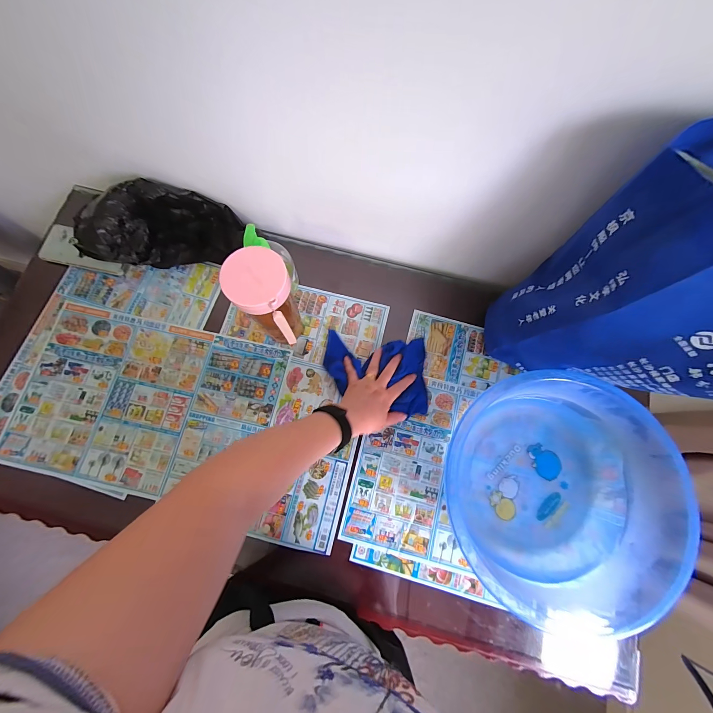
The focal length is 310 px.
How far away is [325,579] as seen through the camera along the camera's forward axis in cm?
52.8

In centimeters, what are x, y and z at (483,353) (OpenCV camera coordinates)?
(23.4, -0.6, 57.3)

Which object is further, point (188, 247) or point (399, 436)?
point (188, 247)

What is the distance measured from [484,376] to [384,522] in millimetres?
305

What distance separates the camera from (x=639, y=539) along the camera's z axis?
44.2cm

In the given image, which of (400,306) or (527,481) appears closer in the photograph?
(527,481)

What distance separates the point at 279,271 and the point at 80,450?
0.482 meters

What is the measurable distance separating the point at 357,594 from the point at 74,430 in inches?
21.83

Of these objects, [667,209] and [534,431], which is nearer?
[667,209]

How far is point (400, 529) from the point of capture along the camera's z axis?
50.3 centimetres

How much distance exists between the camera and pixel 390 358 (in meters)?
0.542

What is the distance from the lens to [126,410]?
54.5cm

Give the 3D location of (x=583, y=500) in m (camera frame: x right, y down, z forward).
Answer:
(0.359, 0.227, 0.490)

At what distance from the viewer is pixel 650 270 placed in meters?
0.297

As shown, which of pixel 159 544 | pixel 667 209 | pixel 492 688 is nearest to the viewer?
pixel 159 544

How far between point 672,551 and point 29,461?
97.8 centimetres

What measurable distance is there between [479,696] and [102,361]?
59.42 inches

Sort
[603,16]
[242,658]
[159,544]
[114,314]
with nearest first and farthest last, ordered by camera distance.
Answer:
[242,658] → [159,544] → [114,314] → [603,16]

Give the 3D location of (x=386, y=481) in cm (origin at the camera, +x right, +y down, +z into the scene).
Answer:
(5.0, 20.9, 51.9)

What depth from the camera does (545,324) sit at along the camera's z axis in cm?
42.4

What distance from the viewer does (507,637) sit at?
18.40 inches

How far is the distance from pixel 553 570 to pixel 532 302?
411mm

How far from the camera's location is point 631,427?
0.459 metres
